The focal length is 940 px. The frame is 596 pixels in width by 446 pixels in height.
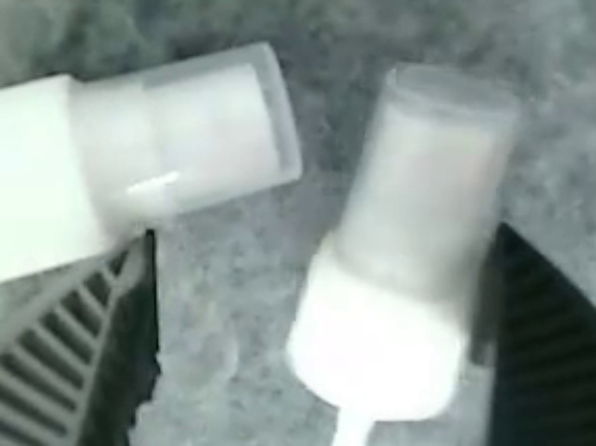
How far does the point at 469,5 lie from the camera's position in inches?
4.83

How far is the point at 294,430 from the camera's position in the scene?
160mm

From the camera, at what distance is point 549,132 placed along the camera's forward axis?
0.133m

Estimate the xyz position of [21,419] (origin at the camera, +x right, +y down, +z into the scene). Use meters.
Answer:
(-0.028, 0.020, 0.097)

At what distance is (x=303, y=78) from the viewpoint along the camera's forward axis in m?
0.128

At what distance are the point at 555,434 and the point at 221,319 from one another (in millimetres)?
65

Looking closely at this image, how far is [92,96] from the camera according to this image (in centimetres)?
12.1

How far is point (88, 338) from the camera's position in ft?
0.355

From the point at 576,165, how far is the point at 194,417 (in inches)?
2.89

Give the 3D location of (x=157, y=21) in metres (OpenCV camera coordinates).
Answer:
(-0.019, -0.027, 0.124)

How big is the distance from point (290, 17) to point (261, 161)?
0.064 ft

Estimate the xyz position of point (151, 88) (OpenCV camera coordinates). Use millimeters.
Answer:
(-19, -18, 121)

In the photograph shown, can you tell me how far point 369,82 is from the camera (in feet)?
0.422

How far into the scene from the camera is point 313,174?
0.136 m

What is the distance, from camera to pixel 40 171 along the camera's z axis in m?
0.121

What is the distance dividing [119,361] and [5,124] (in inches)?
1.38

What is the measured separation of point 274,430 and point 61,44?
73 mm

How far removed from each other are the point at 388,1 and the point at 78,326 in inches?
2.25

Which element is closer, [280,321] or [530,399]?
[530,399]
